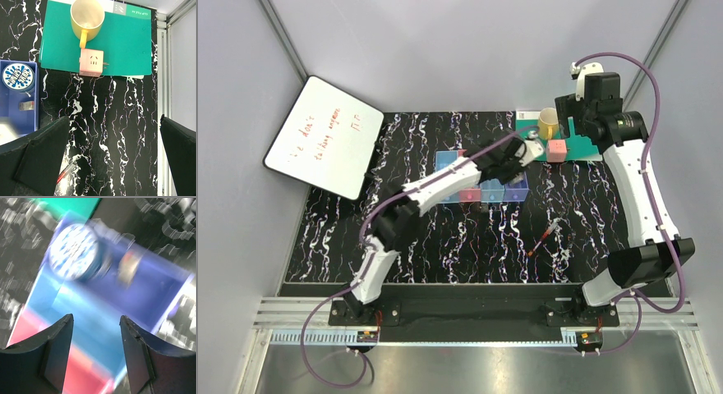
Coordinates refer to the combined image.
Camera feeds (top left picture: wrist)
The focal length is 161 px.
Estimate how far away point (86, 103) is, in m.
0.464
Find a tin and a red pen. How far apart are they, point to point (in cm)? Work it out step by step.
Tin: pixel (18, 76), depth ~ 35.1 cm
Red pen: pixel (67, 171), depth ~ 42.8 cm
Gap in the image plane ~ 25.9 cm
Depth gap = 42.8 - 35.1 = 7.7 cm
Straight-line distance = sqrt(gap in the image plane**2 + depth gap**2) = sqrt(25.9**2 + 7.7**2) = 27.0 cm
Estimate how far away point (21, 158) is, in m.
0.075
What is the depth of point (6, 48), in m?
0.415
